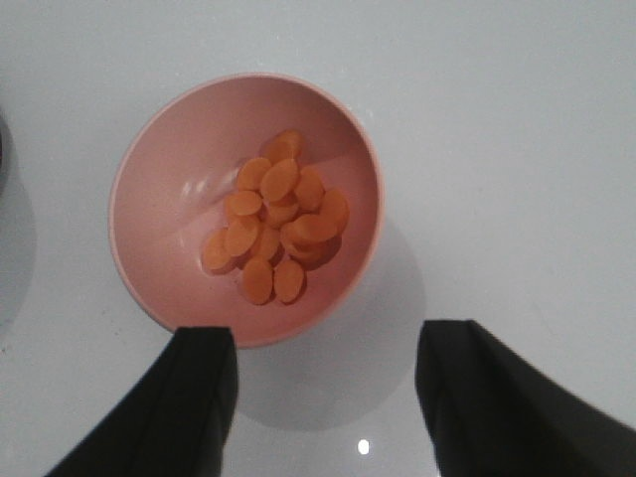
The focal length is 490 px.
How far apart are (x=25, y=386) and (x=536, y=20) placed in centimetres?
38.1

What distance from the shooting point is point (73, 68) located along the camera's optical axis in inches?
13.59

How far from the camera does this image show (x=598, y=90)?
28.7cm

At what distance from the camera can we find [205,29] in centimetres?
33.5

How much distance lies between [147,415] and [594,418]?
0.229 feet

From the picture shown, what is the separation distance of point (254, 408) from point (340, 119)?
163 millimetres

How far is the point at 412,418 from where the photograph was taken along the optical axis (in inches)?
10.21

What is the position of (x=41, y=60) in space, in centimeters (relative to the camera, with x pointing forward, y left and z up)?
(35.1, 19.5, 11.9)

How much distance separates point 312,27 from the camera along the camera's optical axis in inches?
12.73

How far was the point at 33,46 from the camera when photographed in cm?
35.6

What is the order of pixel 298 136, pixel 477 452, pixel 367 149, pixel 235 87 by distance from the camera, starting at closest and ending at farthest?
pixel 477 452, pixel 367 149, pixel 235 87, pixel 298 136

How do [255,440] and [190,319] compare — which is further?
[255,440]

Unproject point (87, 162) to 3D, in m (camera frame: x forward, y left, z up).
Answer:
(0.325, 0.150, 0.043)

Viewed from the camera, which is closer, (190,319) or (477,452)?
(477,452)

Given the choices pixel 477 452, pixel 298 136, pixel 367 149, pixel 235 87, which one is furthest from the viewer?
pixel 298 136

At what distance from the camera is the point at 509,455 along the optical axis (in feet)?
0.25

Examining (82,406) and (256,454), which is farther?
(82,406)

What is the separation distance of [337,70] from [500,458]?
27.4cm

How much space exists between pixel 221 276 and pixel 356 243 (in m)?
0.08

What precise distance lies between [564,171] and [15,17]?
0.39 metres

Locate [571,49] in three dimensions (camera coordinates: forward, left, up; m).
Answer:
(0.296, -0.154, 0.106)

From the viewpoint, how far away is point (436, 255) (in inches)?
10.91

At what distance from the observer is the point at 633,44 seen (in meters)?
0.29
